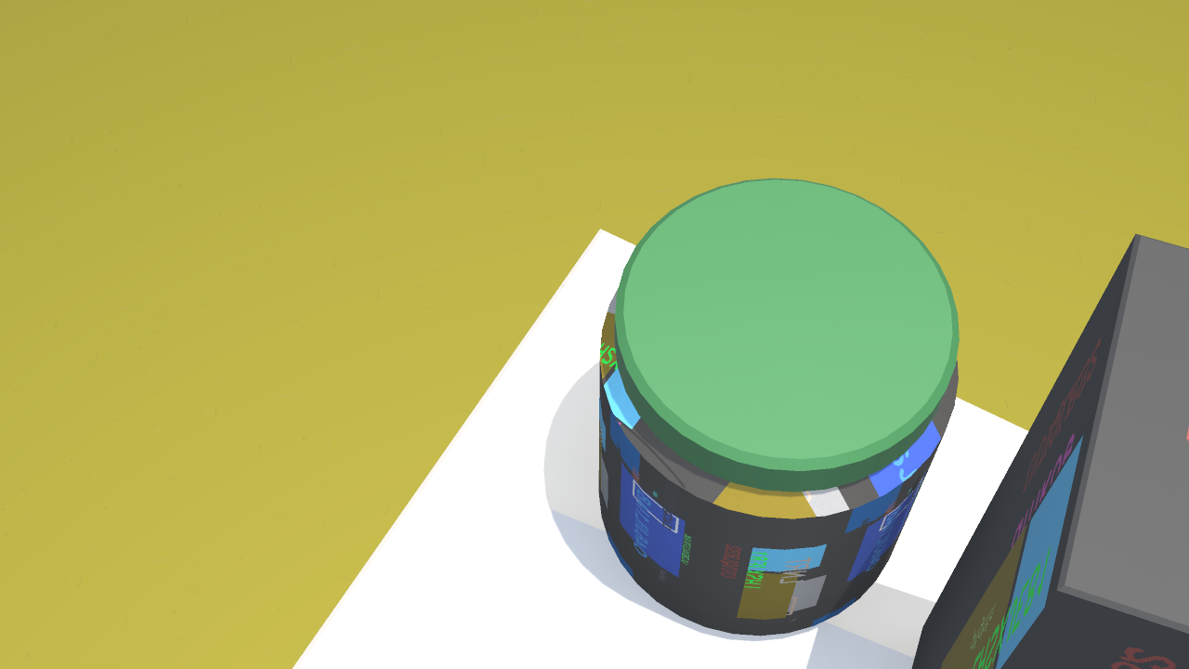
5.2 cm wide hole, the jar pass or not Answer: No
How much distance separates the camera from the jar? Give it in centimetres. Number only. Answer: 34.0
